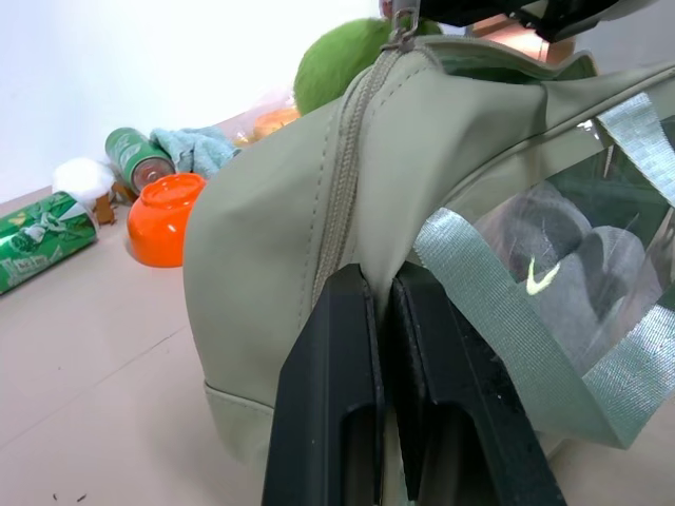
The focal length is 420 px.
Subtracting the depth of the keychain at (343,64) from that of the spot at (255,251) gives -2.8 cm.
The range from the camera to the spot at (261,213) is 11.4 cm.
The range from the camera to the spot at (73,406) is 25.3 cm.
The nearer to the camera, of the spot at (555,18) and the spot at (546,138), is the spot at (546,138).
